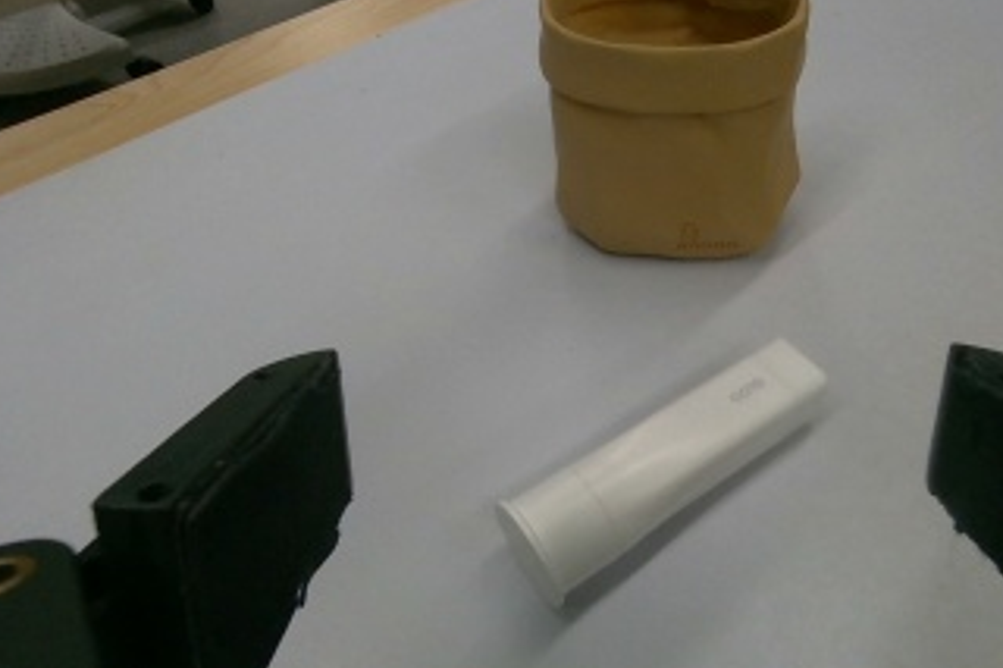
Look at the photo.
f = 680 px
The white plastic tube at (659, 462) has a width of 0.023 meters.
The distance of the white plastic tube at (659, 462) from the tan paper-like pouch at (675, 111) is about 0.095 meters.
Measured from the camera, the white plastic tube at (659, 462) is 0.162 meters away.
